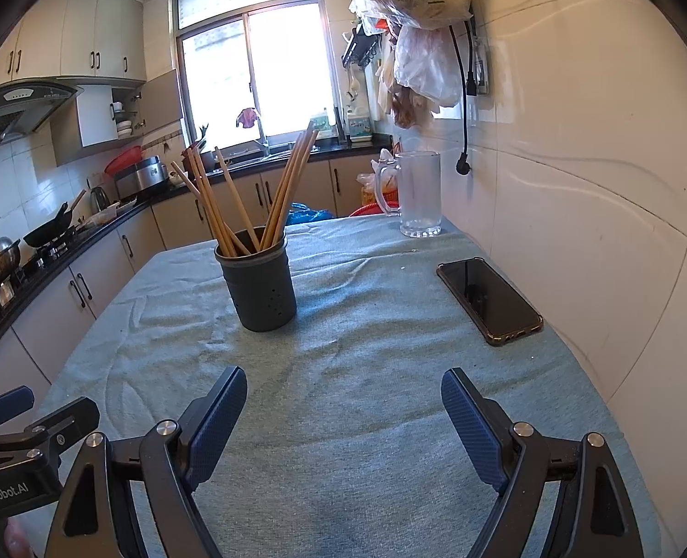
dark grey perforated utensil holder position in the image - (262, 288)
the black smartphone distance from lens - 309 millimetres
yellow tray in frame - no
